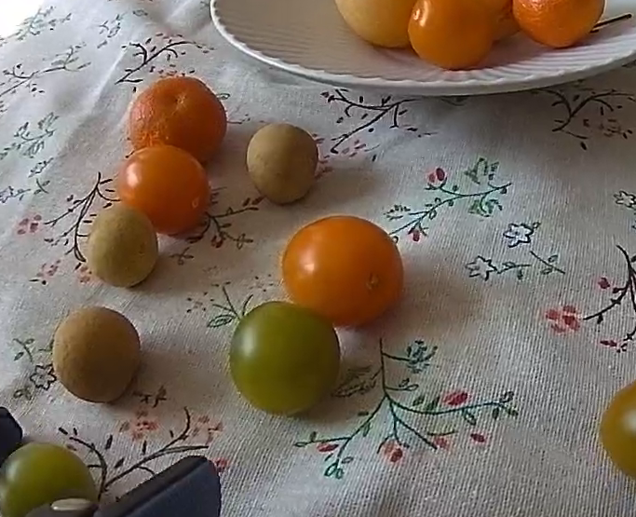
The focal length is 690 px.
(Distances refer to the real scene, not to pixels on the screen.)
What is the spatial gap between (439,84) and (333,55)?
0.080m

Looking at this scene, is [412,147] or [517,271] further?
[412,147]

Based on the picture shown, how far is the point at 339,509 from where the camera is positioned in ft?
0.506

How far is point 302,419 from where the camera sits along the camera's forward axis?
18.1 cm

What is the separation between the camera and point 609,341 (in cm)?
17.9

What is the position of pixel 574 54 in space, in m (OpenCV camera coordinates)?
(0.095, -0.079, 0.244)

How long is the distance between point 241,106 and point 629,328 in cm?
18.3

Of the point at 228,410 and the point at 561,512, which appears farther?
the point at 228,410

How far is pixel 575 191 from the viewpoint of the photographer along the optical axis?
22.0 cm

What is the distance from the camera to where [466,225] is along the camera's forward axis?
0.703 ft

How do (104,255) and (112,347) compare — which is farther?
(104,255)

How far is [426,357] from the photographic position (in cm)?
18.2

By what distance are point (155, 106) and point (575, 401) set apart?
17.8 cm

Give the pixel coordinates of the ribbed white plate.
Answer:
(263, 22)

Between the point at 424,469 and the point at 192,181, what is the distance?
0.126 metres

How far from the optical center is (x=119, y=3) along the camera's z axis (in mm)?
363

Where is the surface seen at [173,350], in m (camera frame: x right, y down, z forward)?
(-0.043, 0.027, 0.202)

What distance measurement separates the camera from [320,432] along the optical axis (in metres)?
0.177
